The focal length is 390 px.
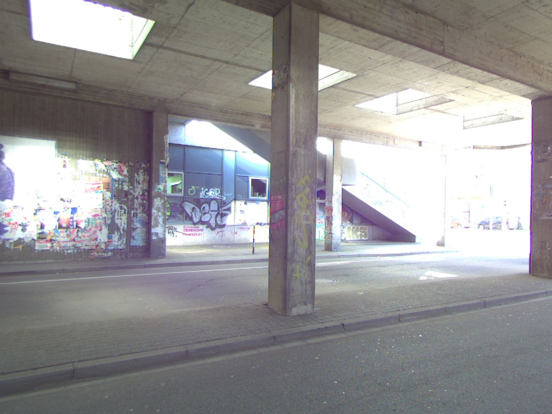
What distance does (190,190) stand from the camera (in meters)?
16.7

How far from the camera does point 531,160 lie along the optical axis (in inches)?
358

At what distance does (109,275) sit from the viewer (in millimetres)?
9034

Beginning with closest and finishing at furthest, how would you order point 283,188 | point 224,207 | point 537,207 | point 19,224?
point 283,188 < point 537,207 < point 19,224 < point 224,207

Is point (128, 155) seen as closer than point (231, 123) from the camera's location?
Yes

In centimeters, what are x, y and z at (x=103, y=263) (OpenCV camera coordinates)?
(-465, 147, 1069)

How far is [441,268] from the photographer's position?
10504 mm

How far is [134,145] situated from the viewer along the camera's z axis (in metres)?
12.3

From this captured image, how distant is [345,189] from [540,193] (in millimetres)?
10235

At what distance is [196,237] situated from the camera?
16823 millimetres

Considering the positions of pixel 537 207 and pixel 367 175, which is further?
pixel 367 175

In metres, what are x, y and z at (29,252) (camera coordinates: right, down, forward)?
(-6.73, 1.19, 10.89)

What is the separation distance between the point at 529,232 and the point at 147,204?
10525 mm

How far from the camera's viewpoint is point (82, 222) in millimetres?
11557

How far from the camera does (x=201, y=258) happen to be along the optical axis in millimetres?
12010

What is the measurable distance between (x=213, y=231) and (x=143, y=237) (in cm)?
505

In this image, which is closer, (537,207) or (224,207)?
(537,207)

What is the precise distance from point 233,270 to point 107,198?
4.70 metres

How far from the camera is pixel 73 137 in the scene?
11.4 meters

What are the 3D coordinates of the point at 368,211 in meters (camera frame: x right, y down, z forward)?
(4.89, 0.21, 20.54)

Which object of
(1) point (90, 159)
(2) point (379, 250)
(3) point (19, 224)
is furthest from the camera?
(2) point (379, 250)

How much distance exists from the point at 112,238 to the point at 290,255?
27.5 feet

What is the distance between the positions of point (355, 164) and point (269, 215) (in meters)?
16.6
